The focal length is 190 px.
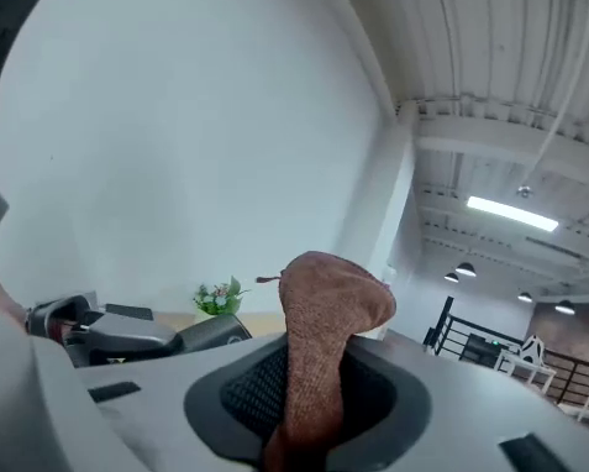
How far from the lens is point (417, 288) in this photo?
177.51 inches

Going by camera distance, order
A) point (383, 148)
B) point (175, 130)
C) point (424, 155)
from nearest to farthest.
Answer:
point (175, 130) < point (383, 148) < point (424, 155)

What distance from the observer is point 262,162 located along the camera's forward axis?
77.2cm

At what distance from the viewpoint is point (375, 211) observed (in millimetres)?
1369

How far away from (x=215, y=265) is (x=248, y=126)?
0.571 metres

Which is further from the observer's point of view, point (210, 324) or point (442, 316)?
point (442, 316)

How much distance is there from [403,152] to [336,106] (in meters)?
0.771

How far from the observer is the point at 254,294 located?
92.4cm

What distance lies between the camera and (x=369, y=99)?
4.054ft

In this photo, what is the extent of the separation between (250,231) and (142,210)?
0.427 meters

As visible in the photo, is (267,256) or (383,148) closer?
(267,256)

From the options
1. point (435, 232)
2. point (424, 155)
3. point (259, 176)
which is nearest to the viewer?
point (259, 176)

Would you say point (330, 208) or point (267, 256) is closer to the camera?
point (267, 256)

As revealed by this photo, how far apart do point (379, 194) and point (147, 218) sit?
1472 millimetres

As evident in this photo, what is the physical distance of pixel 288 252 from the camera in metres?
1.030

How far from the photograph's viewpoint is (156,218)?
53.8 centimetres

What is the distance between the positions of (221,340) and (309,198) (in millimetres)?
970

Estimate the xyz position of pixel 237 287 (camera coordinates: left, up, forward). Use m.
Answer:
(0.213, -0.190, 0.671)

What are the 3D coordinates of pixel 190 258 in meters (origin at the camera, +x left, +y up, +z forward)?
(0.388, -0.084, 0.653)

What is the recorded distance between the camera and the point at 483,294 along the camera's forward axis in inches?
126.71

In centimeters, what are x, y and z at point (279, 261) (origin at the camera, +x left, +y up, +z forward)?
(8.1, -13.7, 99.8)

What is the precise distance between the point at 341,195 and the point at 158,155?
108.3 centimetres

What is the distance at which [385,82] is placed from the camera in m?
1.111
